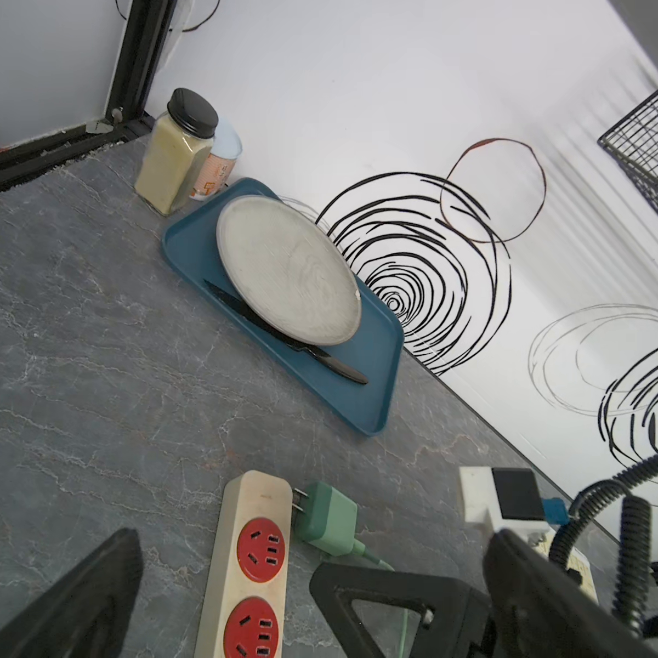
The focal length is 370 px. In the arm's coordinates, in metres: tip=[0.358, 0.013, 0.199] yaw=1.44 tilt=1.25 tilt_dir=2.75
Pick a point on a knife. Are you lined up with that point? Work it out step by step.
Knife: at (282, 336)
Spot straight below the gripper: (113, 605)
Gap right in the picture ≈ 0.093 m
Gap up in the picture ≈ 0.225 m
Picture right, in the arm's axes = (cos(yaw), sin(yaw)) = (cos(1.44), sin(1.44)) = (0.130, 0.991)
Picture up, in the arm's axes = (-sin(yaw), cos(yaw)) = (-0.991, 0.130)
Move = gap right × picture right + gap up × picture up = 0.093 × (0.130, 0.991) + 0.225 × (-0.991, 0.130) = (-0.211, 0.121) m
New position = tip + move = (0.358, 0.013) + (-0.211, 0.121) = (0.147, 0.134) m
Length of the move = √((-0.211)² + 0.121²) = 0.243 m
Lined up (within 0.02 m)? 0.243 ≥ 0.02, so no
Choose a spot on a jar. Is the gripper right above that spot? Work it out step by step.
Jar: at (174, 159)
Spot straight below the gripper: (113, 605)
Gap right in the picture ≈ -0.066 m, after correcting for the viewing angle (in raw pixels, the point is right of the landing spot)
Gap up in the picture ≈ 0.310 m
Picture right, in the arm's axes = (cos(yaw), sin(yaw)) = (cos(1.44), sin(1.44)) = (0.130, 0.991)
Picture up, in the arm's axes = (-sin(yaw), cos(yaw)) = (-0.991, 0.130)
Move = gap right × picture right + gap up × picture up = -0.066 × (0.130, 0.991) + 0.310 × (-0.991, 0.130) = (-0.316, -0.025) m
New position = tip + move = (0.358, 0.013) + (-0.316, -0.025) = (0.042, -0.012) m
Length of the move = √((-0.316)² + (-0.025)²) = 0.317 m
Lined up (within 0.02 m)? 0.317 ≥ 0.02, so no
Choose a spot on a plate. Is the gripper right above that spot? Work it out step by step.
Plate: at (289, 268)
Spot straight below the gripper: (113, 605)
Gap right in the picture ≈ 0.094 m
Gap up in the picture ≈ 0.322 m
Picture right, in the arm's axes = (cos(yaw), sin(yaw)) = (cos(1.44), sin(1.44)) = (0.130, 0.991)
Picture up, in the arm's axes = (-sin(yaw), cos(yaw)) = (-0.991, 0.130)
Move = gap right × picture right + gap up × picture up = 0.094 × (0.130, 0.991) + 0.322 × (-0.991, 0.130) = (-0.307, 0.135) m
New position = tip + move = (0.358, 0.013) + (-0.307, 0.135) = (0.051, 0.148) m
Length of the move = √((-0.307)² + 0.135²) = 0.335 m
Lined up (within 0.02 m)? 0.335 ≥ 0.02, so no
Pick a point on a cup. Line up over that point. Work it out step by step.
Cup: at (222, 159)
Spot straight below the gripper: (113, 605)
Gap right in the picture ≈ -0.026 m, after correcting for the viewing angle (in raw pixels, the point is right of the landing spot)
Gap up in the picture ≈ 0.367 m
Picture right, in the arm's axes = (cos(yaw), sin(yaw)) = (cos(1.44), sin(1.44)) = (0.130, 0.991)
Picture up, in the arm's axes = (-sin(yaw), cos(yaw)) = (-0.991, 0.130)
Move = gap right × picture right + gap up × picture up = -0.026 × (0.130, 0.991) + 0.367 × (-0.991, 0.130) = (-0.367, 0.022) m
New position = tip + move = (0.358, 0.013) + (-0.367, 0.022) = (-0.009, 0.035) m
Length of the move = √((-0.367)² + 0.022²) = 0.368 m
Lined up to begin with (within 0.02 m)? 0.368 ≥ 0.02, so no
